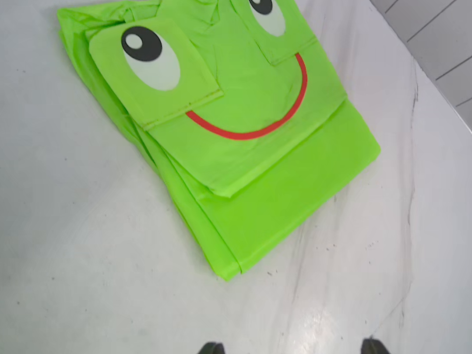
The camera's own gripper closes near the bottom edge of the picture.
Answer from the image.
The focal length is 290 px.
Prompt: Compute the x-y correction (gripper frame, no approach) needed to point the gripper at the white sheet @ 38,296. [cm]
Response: 15.2 centimeters left, then 5.4 centimeters down

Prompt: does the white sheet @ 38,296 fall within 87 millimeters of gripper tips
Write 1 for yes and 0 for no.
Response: 0

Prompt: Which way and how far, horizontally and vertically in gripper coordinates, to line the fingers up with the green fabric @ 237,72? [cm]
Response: 4.1 centimeters left, then 5.1 centimeters up

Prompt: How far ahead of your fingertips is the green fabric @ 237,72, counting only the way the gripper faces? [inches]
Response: 9.1 inches

